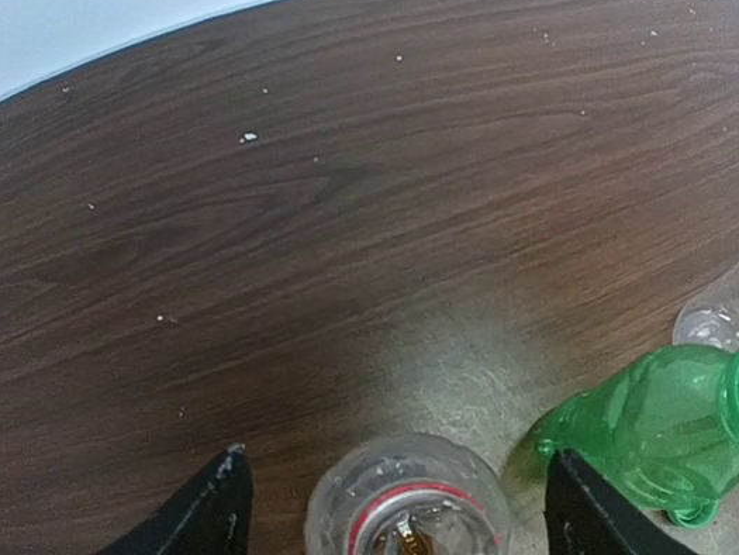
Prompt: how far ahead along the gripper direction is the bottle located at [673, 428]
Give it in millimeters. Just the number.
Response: 20

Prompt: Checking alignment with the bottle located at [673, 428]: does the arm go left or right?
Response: right

